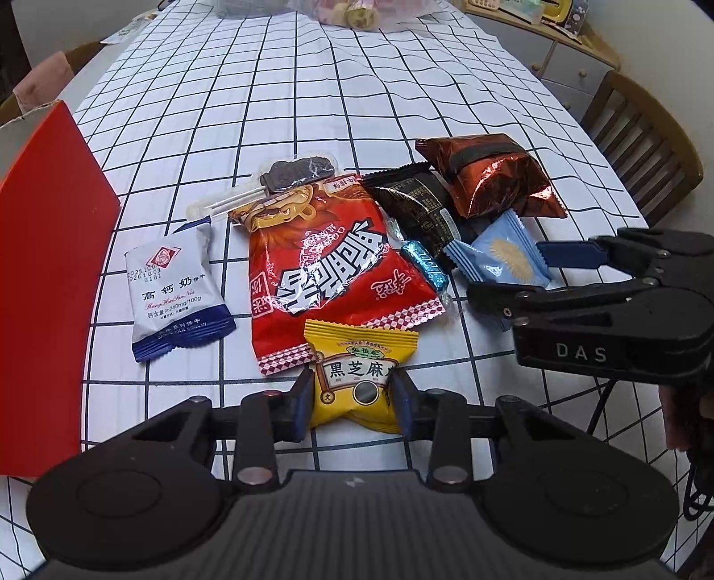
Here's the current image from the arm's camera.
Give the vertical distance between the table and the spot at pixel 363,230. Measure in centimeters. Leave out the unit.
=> 3.1
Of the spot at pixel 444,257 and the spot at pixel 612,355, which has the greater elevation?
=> spot at pixel 612,355
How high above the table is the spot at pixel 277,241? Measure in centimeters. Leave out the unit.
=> 2.8
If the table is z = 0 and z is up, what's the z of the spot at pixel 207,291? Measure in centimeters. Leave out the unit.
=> 1.6
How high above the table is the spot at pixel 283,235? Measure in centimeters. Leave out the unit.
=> 2.7
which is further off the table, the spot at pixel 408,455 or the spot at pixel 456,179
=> spot at pixel 456,179
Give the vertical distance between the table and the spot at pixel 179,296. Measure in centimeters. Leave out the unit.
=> 1.5
